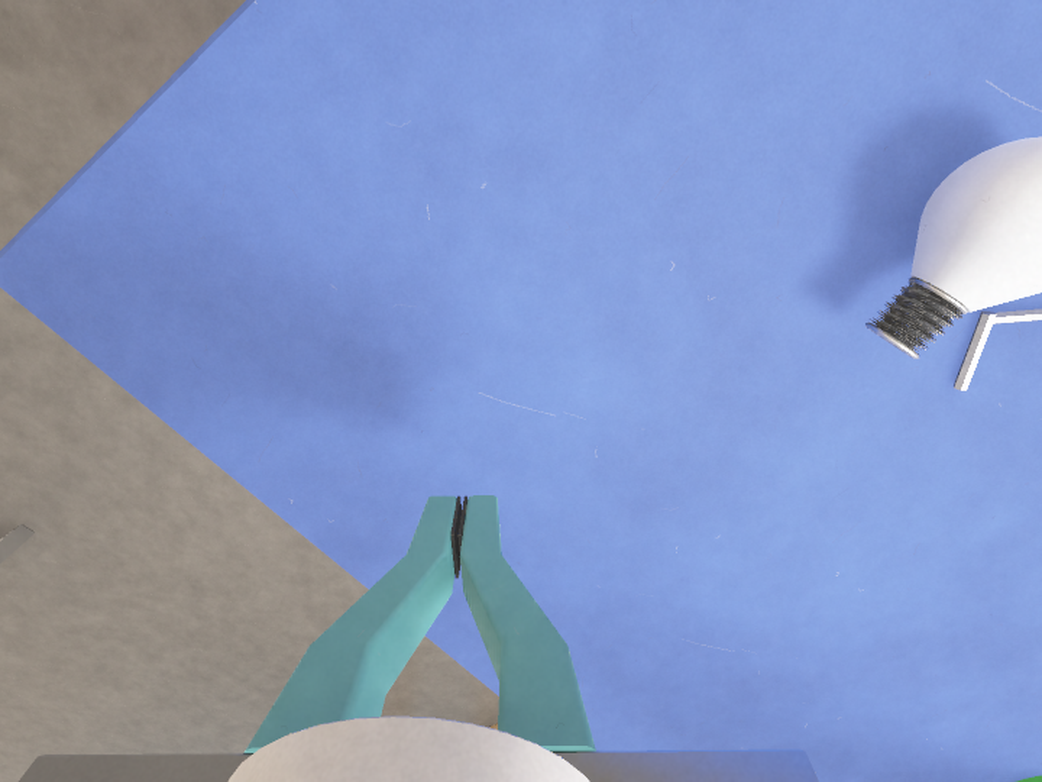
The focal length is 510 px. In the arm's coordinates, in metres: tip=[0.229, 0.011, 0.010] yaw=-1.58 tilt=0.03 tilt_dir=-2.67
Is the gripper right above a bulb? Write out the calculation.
Bulb: pixel (971, 245)
Going straight down, the gripper lands at: (474, 431)
Gap right in the picture: about 0.127 m
Gap up in the picture: about 0.071 m
Picture right, in the arm's axes = (cos(yaw), sin(yaw)) = (cos(-1.58), sin(-1.58)) = (-0.009, -1.000)
Picture up, in the arm's axes = (-sin(yaw), cos(yaw)) = (1.000, -0.009)
Move = gap right * picture right + gap up * picture up = 0.127 * (-0.009, -1.000) + 0.071 * (1.000, -0.009) = (0.070, -0.128) m
Goal = tip + move = (0.229, 0.011) + (0.070, -0.128) = (0.299, -0.117) m
Length of the move = sqrt(0.070^2 + (-0.128)^2) = 0.146 m
Lined up (within 0.02 m)? 0.146 >= 0.02, so no
